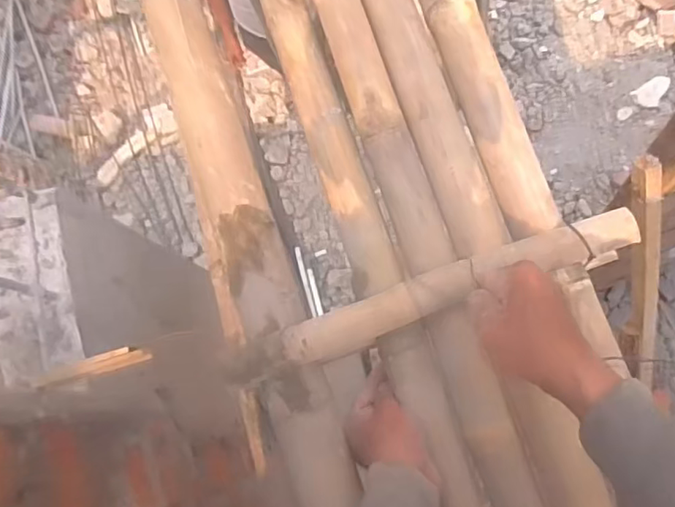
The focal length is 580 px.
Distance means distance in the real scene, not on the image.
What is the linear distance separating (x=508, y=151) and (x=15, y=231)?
0.548 metres

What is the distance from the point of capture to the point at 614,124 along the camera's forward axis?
243.3cm

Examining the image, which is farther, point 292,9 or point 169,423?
point 169,423

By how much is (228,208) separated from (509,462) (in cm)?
37.0

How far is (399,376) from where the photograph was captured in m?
0.559

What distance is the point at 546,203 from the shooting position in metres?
0.566

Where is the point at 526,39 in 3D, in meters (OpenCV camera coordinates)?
(0.897, -1.012, 2.654)

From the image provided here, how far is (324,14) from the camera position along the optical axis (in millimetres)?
631

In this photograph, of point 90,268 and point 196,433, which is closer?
point 90,268

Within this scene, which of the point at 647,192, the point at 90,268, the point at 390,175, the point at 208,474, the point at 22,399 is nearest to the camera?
the point at 22,399

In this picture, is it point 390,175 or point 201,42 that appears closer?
point 390,175

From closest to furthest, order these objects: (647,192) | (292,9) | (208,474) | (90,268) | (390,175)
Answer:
(390,175) < (292,9) < (90,268) < (208,474) < (647,192)

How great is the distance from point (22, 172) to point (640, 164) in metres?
2.232

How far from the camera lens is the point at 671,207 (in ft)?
4.286

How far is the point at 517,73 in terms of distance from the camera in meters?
2.598

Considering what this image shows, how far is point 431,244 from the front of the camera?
1.905 ft

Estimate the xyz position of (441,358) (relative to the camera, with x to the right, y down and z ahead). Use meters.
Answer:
(0.104, 0.104, 0.560)

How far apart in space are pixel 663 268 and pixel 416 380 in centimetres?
206.1

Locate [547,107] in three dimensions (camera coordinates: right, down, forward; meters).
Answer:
(0.960, -0.672, 2.531)

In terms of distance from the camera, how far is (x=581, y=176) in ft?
7.952

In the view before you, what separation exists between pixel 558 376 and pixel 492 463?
19.8 centimetres

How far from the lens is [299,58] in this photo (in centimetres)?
64.6

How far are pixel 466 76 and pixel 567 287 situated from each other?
0.249m
